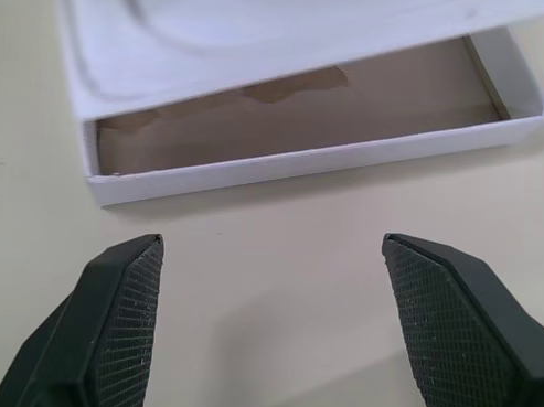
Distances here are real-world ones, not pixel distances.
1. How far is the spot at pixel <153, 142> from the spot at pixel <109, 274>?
It's about 3.7 in.
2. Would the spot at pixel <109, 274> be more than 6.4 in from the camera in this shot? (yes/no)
No.
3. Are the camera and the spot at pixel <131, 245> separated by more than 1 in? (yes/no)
Yes.
